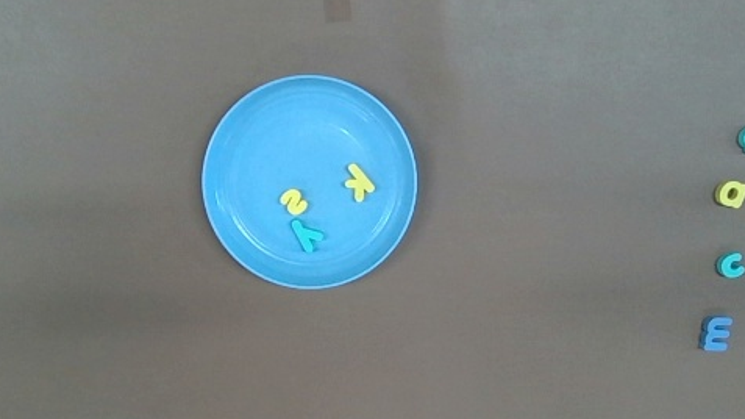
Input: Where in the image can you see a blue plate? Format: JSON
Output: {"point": [267, 143]}
